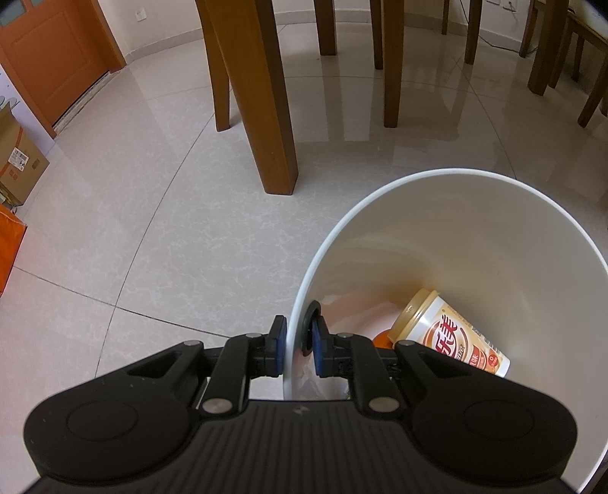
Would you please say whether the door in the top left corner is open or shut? It is shut.
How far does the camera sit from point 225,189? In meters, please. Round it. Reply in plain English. Around 0.53 meters.
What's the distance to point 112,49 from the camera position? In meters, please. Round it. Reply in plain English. Estimated at 1.08 meters.
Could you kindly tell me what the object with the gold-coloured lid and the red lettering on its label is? It is a small cup-shaped drink container with a printed label, lying on its side.
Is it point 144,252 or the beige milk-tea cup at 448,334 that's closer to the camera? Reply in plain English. That's the beige milk-tea cup at 448,334.
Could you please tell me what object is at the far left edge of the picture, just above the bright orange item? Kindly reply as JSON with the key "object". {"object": "cardboard box"}
